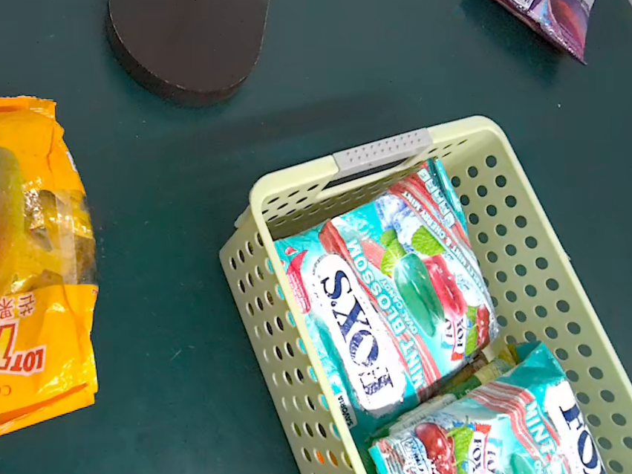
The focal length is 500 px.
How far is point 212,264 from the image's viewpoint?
332 millimetres

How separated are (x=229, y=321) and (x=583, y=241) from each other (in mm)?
363

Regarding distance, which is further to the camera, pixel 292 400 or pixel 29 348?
pixel 292 400

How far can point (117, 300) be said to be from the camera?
11.47 inches

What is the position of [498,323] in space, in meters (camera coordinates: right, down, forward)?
(0.129, 0.062, 0.415)

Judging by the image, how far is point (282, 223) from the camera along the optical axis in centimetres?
34.4

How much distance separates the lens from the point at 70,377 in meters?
0.22

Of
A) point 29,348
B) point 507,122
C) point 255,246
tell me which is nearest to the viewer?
point 29,348

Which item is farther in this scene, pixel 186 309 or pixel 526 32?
pixel 526 32

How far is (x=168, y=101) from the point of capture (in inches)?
13.91

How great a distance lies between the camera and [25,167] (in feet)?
0.75

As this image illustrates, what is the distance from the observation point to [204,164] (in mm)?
353

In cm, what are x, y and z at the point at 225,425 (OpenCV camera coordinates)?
(-5.8, 11.0, 30.3)

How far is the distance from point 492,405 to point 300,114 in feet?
0.77

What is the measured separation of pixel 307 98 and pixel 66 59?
189 millimetres

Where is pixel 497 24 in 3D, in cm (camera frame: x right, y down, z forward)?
(17.4, -20.1, 57.7)

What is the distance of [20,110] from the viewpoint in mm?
248

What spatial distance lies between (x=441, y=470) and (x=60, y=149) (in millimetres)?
262

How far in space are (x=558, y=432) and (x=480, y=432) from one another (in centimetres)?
5.7

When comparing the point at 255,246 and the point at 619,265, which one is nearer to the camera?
the point at 255,246

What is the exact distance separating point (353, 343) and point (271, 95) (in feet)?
0.65

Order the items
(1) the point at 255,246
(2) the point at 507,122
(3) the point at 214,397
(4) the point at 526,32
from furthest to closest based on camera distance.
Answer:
(4) the point at 526,32 > (2) the point at 507,122 > (3) the point at 214,397 > (1) the point at 255,246

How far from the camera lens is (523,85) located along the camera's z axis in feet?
1.85
